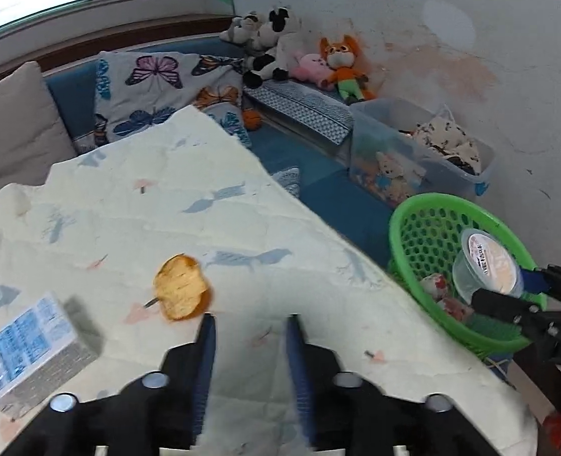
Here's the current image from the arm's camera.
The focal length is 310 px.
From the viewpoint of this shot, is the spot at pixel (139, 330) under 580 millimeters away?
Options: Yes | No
Yes
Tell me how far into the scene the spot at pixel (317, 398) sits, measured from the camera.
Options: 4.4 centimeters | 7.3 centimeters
7.3 centimeters
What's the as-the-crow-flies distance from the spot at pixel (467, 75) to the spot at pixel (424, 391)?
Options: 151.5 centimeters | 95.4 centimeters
95.4 centimeters
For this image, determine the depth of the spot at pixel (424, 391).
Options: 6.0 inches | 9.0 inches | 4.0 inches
9.0 inches
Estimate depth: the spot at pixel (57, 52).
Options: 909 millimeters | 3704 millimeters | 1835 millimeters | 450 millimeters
909 millimeters
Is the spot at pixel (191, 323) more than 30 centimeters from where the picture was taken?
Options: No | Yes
No
